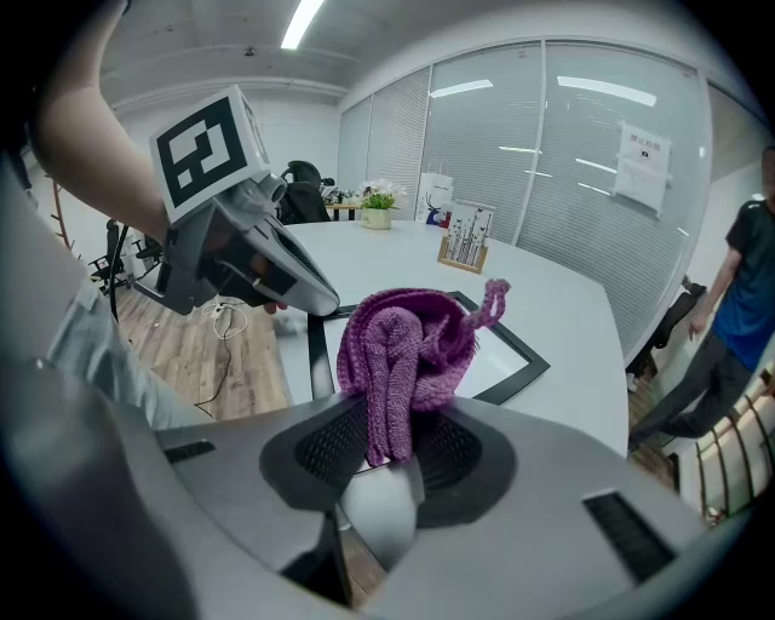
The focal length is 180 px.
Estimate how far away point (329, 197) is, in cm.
182.5
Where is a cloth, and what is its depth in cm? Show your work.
Pixel: (400, 348)
Edge pixels: (349, 321), (458, 385)
Size in pixels = sqrt((458 - 349)**2 + (385 - 321)**2) = 126 px
Physical size ~ 6.4 cm
Depth = focal length * physical size / size in pixels = 180 * 6.4 / 126 = 9.1 cm
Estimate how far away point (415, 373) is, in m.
0.087
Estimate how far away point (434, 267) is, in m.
0.371
